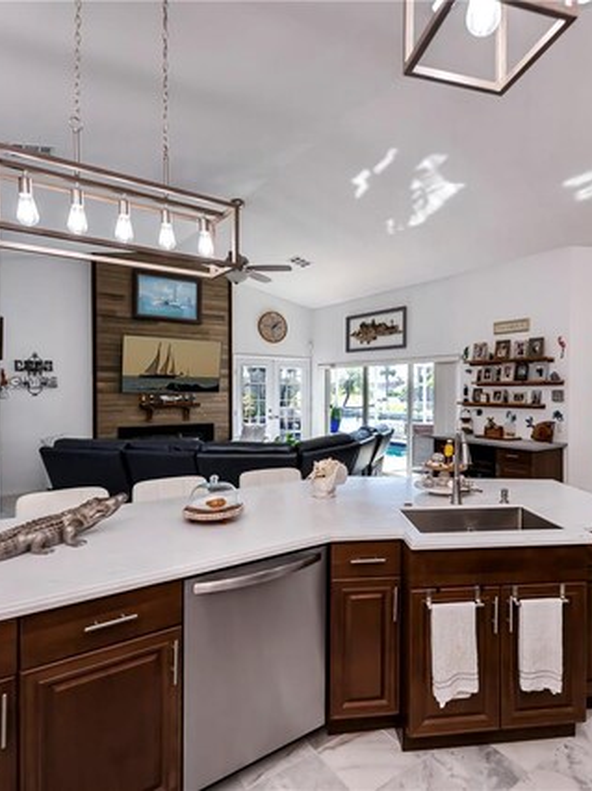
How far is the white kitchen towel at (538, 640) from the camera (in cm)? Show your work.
Edges: (541, 597), (540, 691)
Actual span ≈ 36.9 cm
Span in pixels = sqrt((541 - 540)^2 + (691 - 597)^2) = 94 px
Focal length ≈ 510 px
Depth = focal length * actual span / span in pixels = 510 * 36.9 / 94 = 200.2 cm
